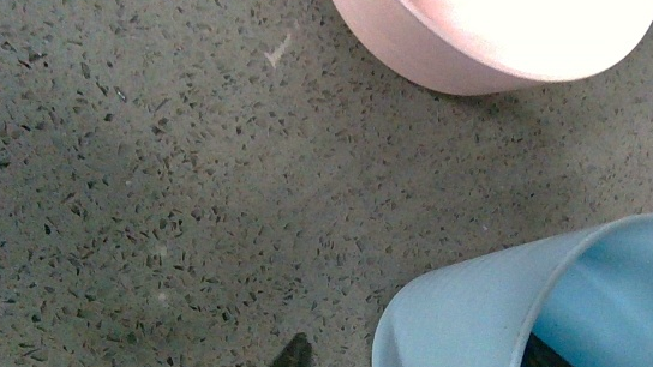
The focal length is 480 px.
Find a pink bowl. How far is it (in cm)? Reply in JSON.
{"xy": [495, 16], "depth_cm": 17.9}
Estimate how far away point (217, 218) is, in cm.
13.7
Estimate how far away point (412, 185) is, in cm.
16.3
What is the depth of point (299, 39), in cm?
15.3
